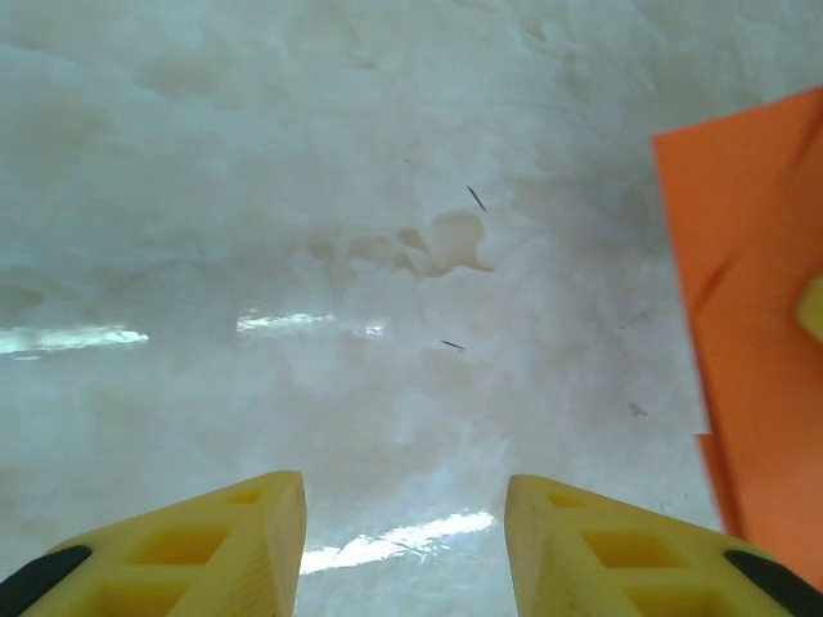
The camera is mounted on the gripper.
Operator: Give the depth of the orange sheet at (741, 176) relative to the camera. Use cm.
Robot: 14.2
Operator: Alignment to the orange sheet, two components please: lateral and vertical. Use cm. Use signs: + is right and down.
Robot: [+9.4, -4.4]
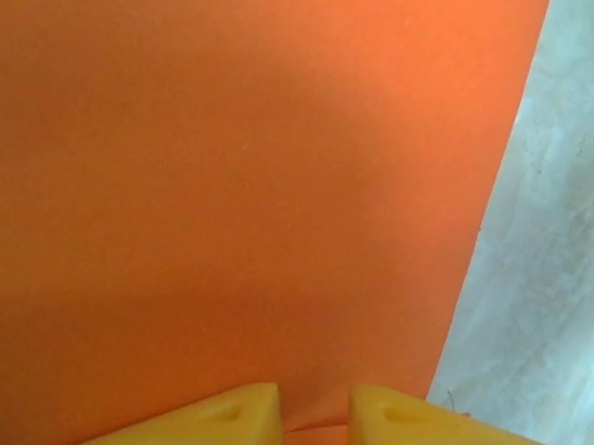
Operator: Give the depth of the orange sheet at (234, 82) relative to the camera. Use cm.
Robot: 7.2
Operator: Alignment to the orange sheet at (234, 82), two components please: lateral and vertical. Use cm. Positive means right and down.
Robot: [-1.0, -5.3]
